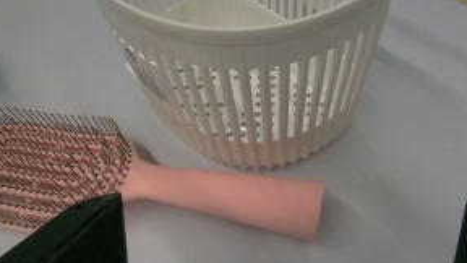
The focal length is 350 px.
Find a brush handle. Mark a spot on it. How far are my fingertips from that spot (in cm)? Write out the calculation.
Where the fingertips would meet: pixel (281, 200), depth ≈ 11.2 cm
Brush handle: pixel (273, 203), depth ≈ 17.4 cm
Forward = object depth − fingertip depth = 17.4 − 11.2 = 6.2 cm
Right of the fingertips ≈ 0.1 cm
Down from the fingertips ≈ 0.5 cm
Distance = √(forward² + right² + down²) = √(6.2² + 0.1² + 0.5²) = 6.2 cm
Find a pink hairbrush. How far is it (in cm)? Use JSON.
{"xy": [12, 163], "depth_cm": 21.3}
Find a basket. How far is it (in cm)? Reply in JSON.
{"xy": [248, 54], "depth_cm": 13.1}
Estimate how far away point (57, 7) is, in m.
0.318
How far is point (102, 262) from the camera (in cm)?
7.8
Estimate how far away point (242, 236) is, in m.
0.191
